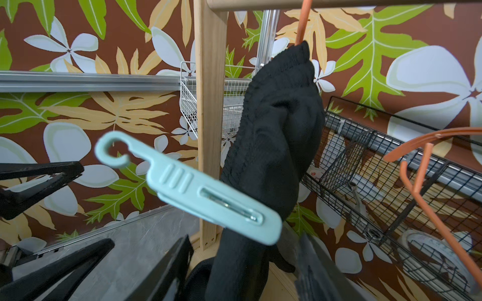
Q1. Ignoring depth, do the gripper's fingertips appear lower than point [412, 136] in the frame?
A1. yes

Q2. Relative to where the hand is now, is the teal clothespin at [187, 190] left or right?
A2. left

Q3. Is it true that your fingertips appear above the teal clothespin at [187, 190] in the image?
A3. no

